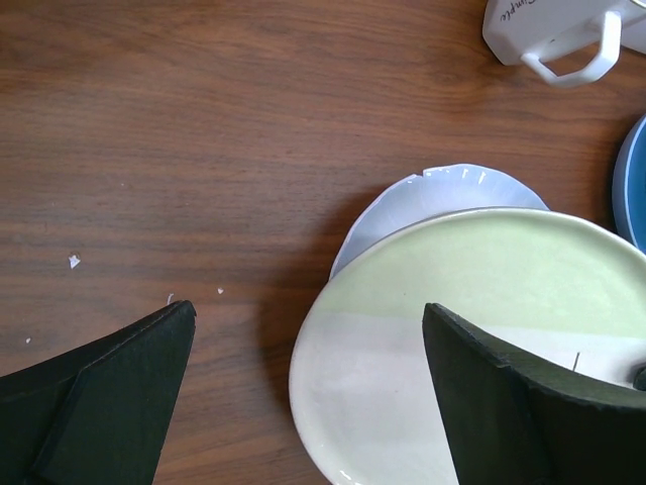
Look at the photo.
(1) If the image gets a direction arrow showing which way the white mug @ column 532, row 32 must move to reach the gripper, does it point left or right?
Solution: left
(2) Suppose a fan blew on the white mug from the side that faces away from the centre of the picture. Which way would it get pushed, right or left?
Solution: left
